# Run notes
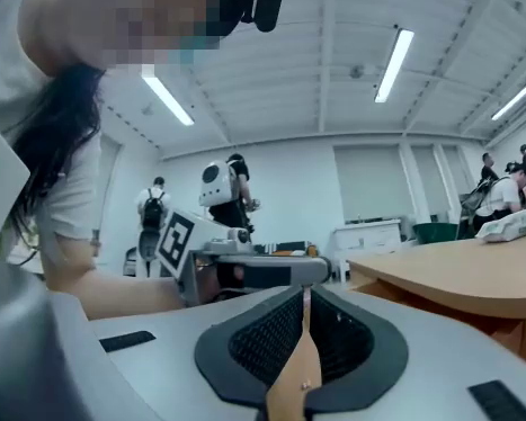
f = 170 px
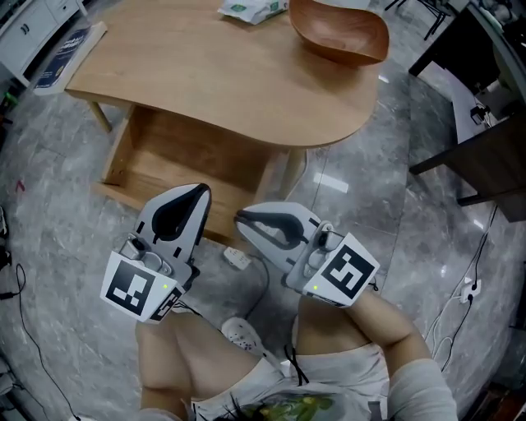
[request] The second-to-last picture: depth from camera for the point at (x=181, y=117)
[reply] 2.47 m
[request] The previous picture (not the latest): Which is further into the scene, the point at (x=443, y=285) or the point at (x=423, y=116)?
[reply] the point at (x=423, y=116)
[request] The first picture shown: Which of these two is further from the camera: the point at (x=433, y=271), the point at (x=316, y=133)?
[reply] the point at (x=316, y=133)
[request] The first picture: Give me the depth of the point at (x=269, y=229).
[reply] 3.04 m
